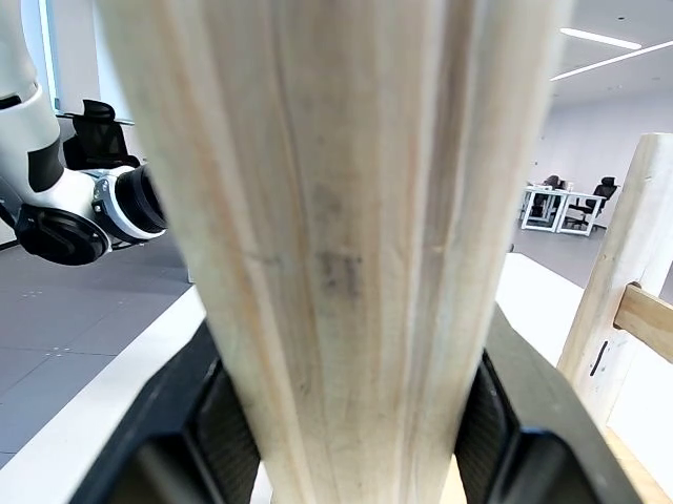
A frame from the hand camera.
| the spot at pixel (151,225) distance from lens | 12 inches |
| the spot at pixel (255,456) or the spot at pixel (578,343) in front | the spot at pixel (255,456) |
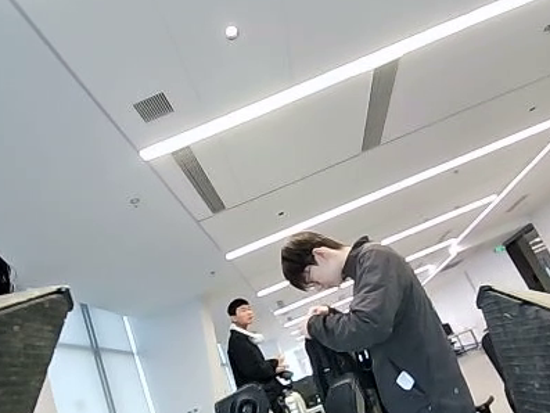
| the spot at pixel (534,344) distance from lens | 3 inches |
